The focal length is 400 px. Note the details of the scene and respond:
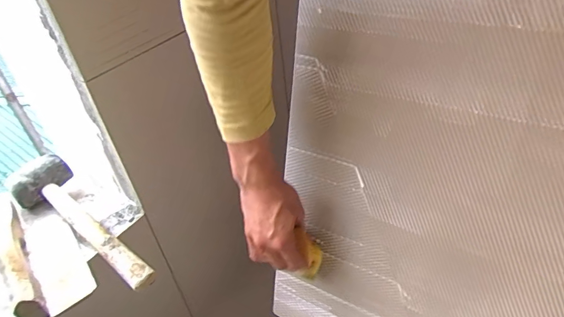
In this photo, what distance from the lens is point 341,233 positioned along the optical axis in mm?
541

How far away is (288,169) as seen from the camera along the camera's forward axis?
56.1 cm

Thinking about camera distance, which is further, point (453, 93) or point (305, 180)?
point (305, 180)

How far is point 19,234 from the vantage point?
0.649 meters

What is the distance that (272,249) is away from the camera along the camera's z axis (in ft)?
1.642

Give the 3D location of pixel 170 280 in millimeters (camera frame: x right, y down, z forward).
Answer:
(-208, 229, 756)

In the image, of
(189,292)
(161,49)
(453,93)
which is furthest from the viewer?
(189,292)

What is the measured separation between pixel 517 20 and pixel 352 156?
0.225 m

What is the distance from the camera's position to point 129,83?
564 millimetres

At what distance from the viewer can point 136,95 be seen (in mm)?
582

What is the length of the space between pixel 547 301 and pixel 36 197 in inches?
29.80

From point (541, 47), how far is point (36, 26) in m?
0.999

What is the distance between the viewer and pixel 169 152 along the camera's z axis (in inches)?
26.65

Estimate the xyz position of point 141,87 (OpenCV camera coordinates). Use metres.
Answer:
(-0.205, -0.103, 0.586)

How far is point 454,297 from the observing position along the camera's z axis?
477 mm

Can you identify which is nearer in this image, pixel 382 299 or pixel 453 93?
pixel 453 93

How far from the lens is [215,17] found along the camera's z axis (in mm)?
360

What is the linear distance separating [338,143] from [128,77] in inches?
12.00

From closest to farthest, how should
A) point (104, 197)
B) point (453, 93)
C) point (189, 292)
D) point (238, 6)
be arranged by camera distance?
1. point (238, 6)
2. point (453, 93)
3. point (104, 197)
4. point (189, 292)

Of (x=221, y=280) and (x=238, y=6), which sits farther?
(x=221, y=280)

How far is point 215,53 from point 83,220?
1.311 feet

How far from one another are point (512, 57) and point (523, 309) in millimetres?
276

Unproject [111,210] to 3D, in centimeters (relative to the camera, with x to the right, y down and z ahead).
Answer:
(-29.3, 9.0, 69.6)
